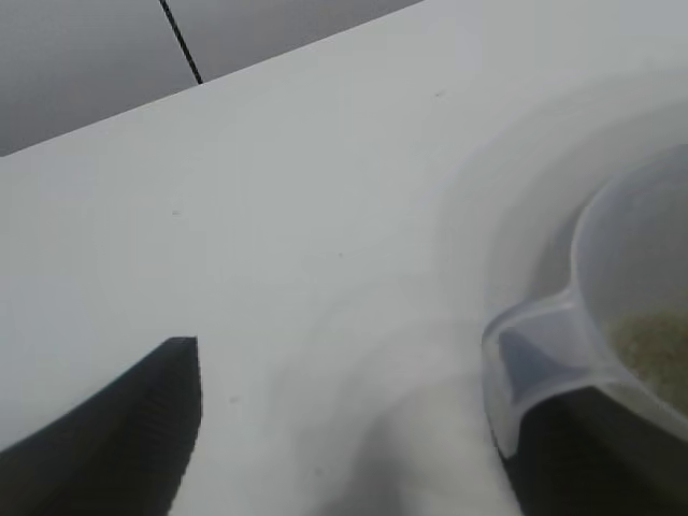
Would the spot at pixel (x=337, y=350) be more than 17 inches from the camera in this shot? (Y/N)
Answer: N
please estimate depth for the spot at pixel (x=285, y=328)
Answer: 9 inches
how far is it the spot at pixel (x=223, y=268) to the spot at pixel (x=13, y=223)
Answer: 6 inches
